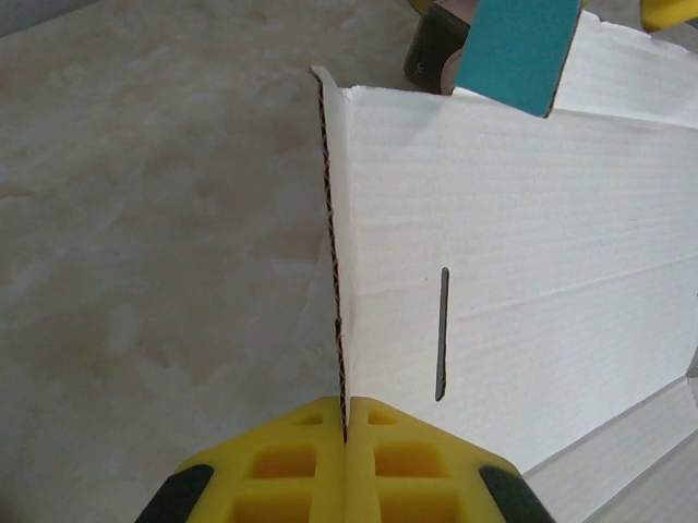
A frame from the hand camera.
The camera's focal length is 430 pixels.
[request] In this photo, does the box panel near (x=513, y=251) lie less than 7 cm from the point the shot was taken from? Reply YES or NO.
[reply] NO.
[request] At what distance from the camera does the point at (x=64, y=179) appear (centimeters)?
[reply] 24.4 cm.
[request] In this picture, how far from the camera is the point at (x=441, y=215) (centimeters)?
[reply] 11.2 cm.
